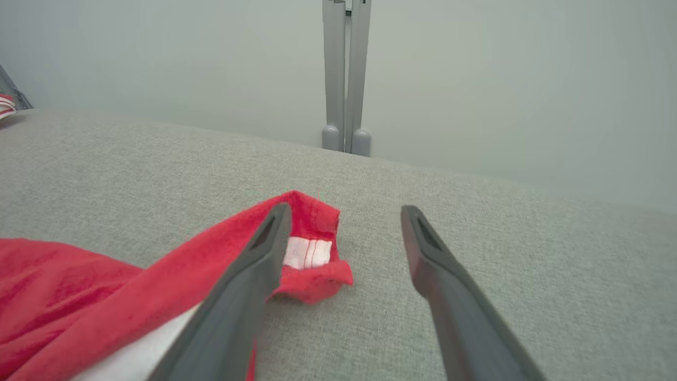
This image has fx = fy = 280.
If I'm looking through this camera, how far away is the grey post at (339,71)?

20.7 inches

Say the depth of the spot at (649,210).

10.7 inches

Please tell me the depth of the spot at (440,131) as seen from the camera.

21.7 inches

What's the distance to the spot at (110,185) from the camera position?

10.2 inches

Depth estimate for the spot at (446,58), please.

18.2 inches

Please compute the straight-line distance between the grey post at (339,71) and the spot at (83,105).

29.8 inches

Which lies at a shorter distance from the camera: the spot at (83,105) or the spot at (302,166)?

the spot at (302,166)

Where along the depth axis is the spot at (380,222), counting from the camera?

9.2 inches

